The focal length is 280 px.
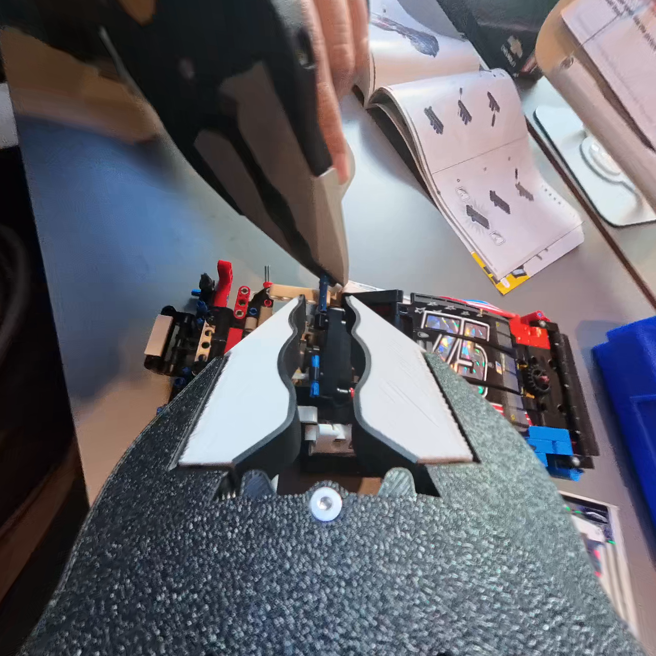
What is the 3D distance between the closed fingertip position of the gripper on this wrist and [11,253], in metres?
0.234

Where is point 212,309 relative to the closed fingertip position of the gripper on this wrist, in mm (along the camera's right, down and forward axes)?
(-73, 2, 22)

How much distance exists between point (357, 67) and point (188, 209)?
0.154 metres

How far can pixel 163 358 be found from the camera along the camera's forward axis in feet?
0.527

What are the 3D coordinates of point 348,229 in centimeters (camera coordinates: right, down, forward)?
(1.9, -9.1, 25.6)

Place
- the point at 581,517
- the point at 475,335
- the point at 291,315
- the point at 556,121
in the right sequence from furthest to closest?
the point at 556,121 > the point at 581,517 > the point at 475,335 > the point at 291,315

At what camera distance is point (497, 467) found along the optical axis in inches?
2.44

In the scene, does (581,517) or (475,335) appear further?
(581,517)

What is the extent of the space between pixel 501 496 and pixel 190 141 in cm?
18.4

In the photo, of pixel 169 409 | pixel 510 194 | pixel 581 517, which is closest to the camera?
pixel 169 409

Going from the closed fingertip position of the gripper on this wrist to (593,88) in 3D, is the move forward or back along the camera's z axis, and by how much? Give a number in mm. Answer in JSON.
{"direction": "forward", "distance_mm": 165}

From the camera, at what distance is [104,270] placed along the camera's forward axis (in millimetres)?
187

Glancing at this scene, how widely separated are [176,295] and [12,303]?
98 mm

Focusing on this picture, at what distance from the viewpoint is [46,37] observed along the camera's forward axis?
21.7cm

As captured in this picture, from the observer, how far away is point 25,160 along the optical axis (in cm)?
19.6

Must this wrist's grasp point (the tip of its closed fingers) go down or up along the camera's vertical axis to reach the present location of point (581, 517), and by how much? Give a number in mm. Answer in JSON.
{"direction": "down", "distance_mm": 166}

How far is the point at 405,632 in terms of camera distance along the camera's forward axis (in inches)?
1.50

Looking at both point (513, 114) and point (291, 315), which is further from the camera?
point (513, 114)

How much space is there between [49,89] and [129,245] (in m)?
0.156

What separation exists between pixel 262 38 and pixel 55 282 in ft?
0.616

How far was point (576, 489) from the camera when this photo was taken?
0.756ft

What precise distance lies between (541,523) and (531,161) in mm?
466

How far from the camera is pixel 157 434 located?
6.8 centimetres

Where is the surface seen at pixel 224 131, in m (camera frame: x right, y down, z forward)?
(-0.046, -0.088, 0.124)

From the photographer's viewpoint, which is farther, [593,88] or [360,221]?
[593,88]

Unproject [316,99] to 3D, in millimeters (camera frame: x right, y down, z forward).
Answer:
(-4, -84, 102)

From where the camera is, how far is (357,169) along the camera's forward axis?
28.5cm
